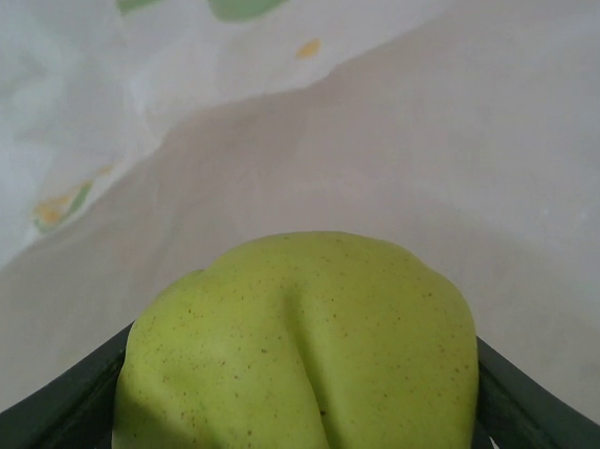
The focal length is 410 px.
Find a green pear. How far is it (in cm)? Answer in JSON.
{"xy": [312, 339], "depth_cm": 7.4}
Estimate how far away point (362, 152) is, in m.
0.261
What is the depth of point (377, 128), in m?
0.270
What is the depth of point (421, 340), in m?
0.076
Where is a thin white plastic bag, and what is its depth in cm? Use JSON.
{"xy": [468, 142], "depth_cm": 24.3}
